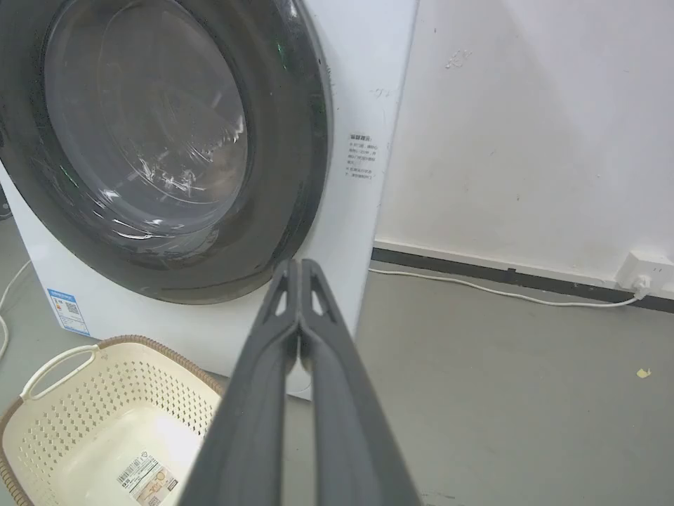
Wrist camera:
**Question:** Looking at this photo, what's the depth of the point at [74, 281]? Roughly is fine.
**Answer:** 577 millimeters

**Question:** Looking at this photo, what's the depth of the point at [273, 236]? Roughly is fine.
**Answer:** 395 millimeters

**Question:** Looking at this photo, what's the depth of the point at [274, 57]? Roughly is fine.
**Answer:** 306 millimeters

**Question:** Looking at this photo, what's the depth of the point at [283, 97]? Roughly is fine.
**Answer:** 320 millimeters

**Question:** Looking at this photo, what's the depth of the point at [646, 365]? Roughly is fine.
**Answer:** 831 millimeters

